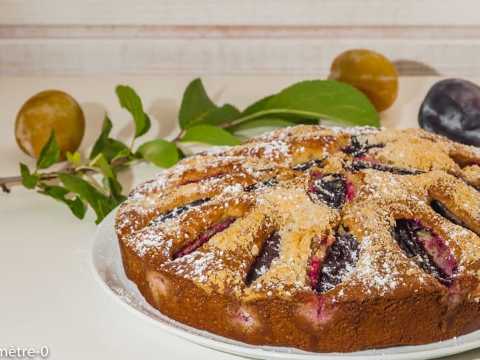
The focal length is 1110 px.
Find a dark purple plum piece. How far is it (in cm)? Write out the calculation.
Location: (382, 168)
Endpoints: (351, 164), (422, 172)
Span in pixels = sqrt((422 - 351)**2 + (172 - 164)**2) = 71 px
True span ~ 4.3 cm
Distance from the camera = focal length * true span / span in pixels = 1110 * 4.3 / 71 = 67.2 cm
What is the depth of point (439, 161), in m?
0.67
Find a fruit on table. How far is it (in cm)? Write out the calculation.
Location: (368, 75)
Endpoints: (337, 56), (396, 94)
Span in pixels = sqrt((396 - 337)**2 + (94 - 56)**2) = 70 px
True span ~ 5.8 cm
Distance from the camera = focal length * true span / span in pixels = 1110 * 5.8 / 70 = 92.0 cm
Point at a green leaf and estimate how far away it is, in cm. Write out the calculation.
Location: (317, 103)
Endpoints: (249, 106), (374, 108)
Span in pixels = sqrt((374 - 249)**2 + (108 - 106)**2) = 125 px
True span ~ 9.5 cm
Distance from the camera = focal length * true span / span in pixels = 1110 * 9.5 / 125 = 84.4 cm
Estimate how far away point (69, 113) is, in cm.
83.8
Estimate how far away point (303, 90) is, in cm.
85.2
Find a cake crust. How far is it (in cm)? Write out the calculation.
Location: (313, 237)
Endpoints: (121, 243), (478, 237)
Span in pixels = sqrt((478 - 121)**2 + (243 - 237)**2) = 357 px
True span ~ 19.6 cm
Distance from the camera = focal length * true span / span in pixels = 1110 * 19.6 / 357 = 60.9 cm
